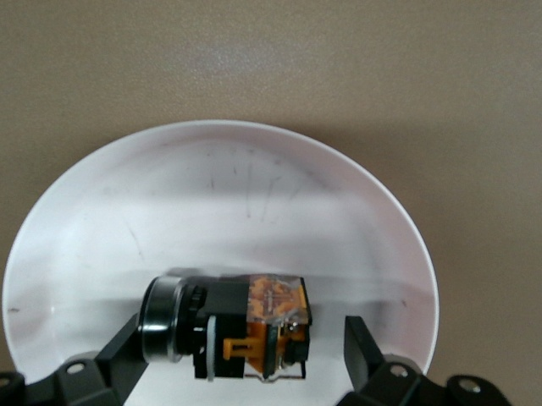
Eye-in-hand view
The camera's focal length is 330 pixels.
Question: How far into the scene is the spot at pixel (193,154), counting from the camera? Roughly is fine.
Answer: About 13 centimetres.

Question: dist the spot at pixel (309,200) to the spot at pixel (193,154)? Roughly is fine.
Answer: I'd say 5 centimetres.

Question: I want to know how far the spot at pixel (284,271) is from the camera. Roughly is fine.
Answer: It's roughly 15 centimetres from the lens.

